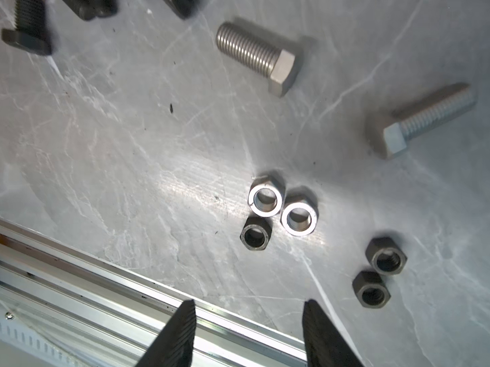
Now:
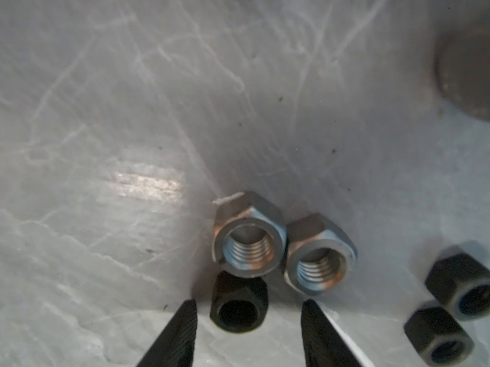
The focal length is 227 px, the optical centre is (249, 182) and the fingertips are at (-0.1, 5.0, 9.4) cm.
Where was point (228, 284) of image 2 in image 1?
[252, 220]
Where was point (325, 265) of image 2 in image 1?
[302, 224]
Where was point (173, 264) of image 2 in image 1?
[226, 207]
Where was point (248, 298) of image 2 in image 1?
[261, 230]
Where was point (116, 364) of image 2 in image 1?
[181, 264]
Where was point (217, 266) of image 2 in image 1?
[248, 210]
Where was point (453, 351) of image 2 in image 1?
[378, 298]
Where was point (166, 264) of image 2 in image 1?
[223, 206]
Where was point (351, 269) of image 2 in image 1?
[314, 223]
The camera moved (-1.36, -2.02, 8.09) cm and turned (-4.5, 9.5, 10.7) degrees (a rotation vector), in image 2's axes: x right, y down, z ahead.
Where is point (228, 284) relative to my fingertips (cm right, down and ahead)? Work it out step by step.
In image 1: (252, 220)
Lens distortion: small
Corrected for the turn = (252, 220) rotated by (4.5, -9.5, -10.7) degrees = (220, 204)
Disparity in y = 204 − 284 = -80 px
Pixels from centre = 204 − 182 = 22 px
Depth = (focal length × move down − pixels from centre × move ahead) ÷ disparity = (227 × (-2.02) − 22 × 8.09) ÷ (-80) = (-458.54 − 177.98) ÷ (-80) = -636.52 ÷ (-80) = 8.0 cm
Right of the camera ≈ -0.7 cm
Down from the camera ≈ 3.4 cm
From the fingertips = (right, down, depth) − fingertips = (-0.7, 3.4, 8.0) − (-0.1, 5.0, 9.4) = (-0.6, -1.6, -1.4) cm
Between the fingers? no
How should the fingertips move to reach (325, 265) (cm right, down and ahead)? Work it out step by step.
In image 1: (302, 224)
Lens distortion: small
Corrected for the turn = (302, 224) rotated by (4.5, -9.5, -10.7) degrees = (268, 198)
Disparity in y = 198 − 265 = -67 px
Pixels from centre = 198 − 182 = 16 px
Depth = (focal length × move down − pixels from centre × move ahead) ÷ disparity = (227 × (-2.02) − 16 × 8.09) ÷ (-67) = (-458.54 − 129.44) ÷ (-67) = -587.98 ÷ (-67) = 8.8 cm
Right of the camera ≈ 2.9 cm
Down from the camera ≈ 3.0 cm
From the fingertips = (right, down, depth) − fingertips = (2.9, 3.0, 8.8) − (-0.1, 5.0, 9.4) = (3.0, -2.0, -0.6) cm
Between the fingers? no
